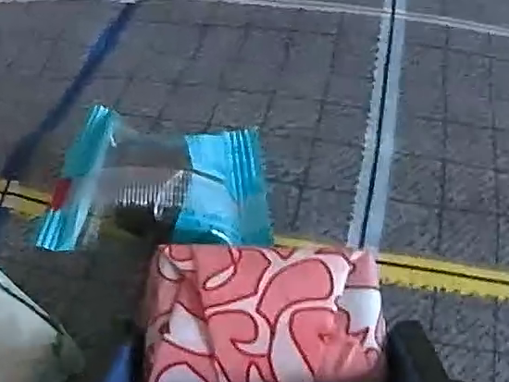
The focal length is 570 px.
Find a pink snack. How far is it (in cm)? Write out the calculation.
Position in the image: (238, 324)
Endpoints: (145, 325), (382, 320)
Size in the image = sqrt((382 - 145)^2 + (325 - 320)^2) = 237 px
Physical size ≈ 4.6 cm
Distance from the camera = focal length * physical size / size in the image = 570 * 4.6 / 237 = 11.1 cm
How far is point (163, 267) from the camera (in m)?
0.114
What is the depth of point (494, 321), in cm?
12.9
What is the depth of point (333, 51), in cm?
19.6
